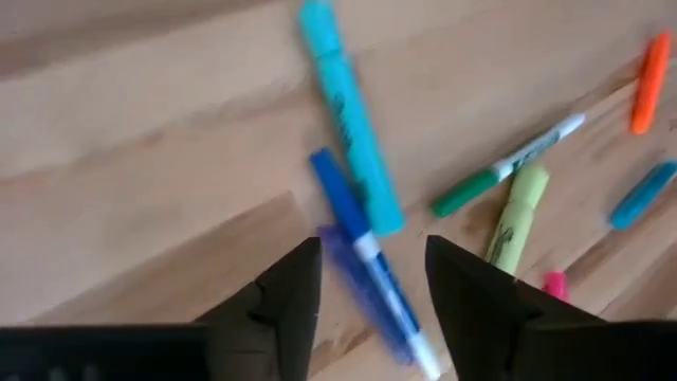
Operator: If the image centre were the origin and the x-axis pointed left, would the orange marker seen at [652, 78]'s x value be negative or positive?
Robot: negative
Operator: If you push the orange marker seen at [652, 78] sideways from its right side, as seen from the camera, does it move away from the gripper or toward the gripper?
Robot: toward the gripper
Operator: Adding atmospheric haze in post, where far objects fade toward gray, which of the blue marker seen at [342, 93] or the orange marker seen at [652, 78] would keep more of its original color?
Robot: the blue marker
